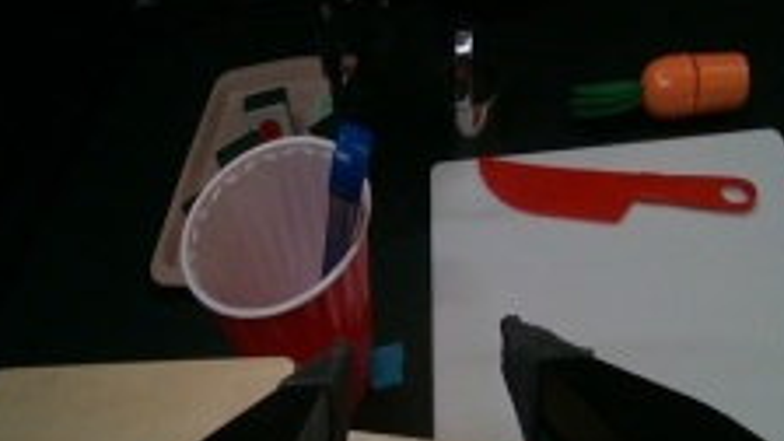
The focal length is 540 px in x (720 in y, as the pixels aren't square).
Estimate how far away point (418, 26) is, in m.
0.544
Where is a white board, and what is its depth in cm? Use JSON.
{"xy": [666, 306], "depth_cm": 33.3}
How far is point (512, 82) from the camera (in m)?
0.474
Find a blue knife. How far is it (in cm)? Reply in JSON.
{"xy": [341, 180], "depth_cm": 19.9}
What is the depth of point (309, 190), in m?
0.313
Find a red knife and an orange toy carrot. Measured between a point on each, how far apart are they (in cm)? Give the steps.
Red knife: pixel (617, 194), depth ≈ 38.5 cm
Orange toy carrot: pixel (687, 82), depth ≈ 40.1 cm
Difference across the image ≈ 8.8 cm
Depth difference = 40.1 - 38.5 = 1.6 cm
Distance = √(difference across the image² + depth difference²) = √(8.8² + 1.6²) = 8.9 cm
